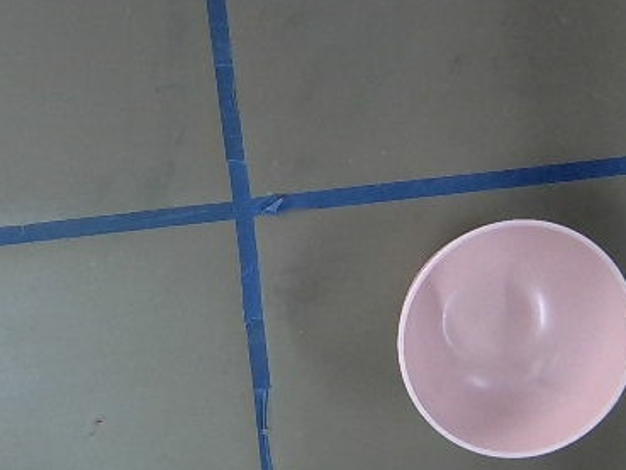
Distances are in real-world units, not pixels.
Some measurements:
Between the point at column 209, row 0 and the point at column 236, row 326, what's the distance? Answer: Approximately 17.3cm.
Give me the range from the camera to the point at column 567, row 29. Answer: Approximately 42.6cm.
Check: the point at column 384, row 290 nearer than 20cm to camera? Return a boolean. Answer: False
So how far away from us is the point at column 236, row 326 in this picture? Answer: Approximately 43.0cm.
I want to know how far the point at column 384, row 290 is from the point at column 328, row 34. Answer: Approximately 14.0cm.
